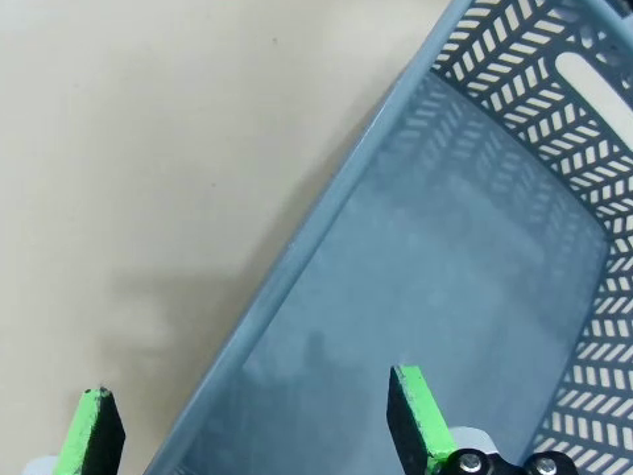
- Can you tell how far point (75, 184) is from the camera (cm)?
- Depth: 23.2 cm.
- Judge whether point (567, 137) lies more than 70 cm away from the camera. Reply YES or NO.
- NO.
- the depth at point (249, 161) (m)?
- Approximately 0.259 m.
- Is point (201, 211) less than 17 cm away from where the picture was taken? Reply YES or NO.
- NO.
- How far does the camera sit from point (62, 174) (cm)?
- The camera is 23.1 cm from point (62, 174).
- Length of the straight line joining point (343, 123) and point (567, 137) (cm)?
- Roughly 14.5 cm in a straight line.
